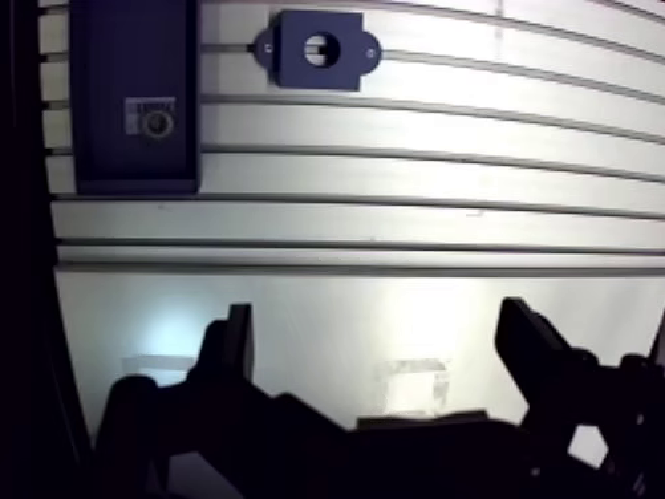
distance from the slotted aluminium table at pixel [459, 186] to the surface at [174, 231] (centimetres) = 30.5
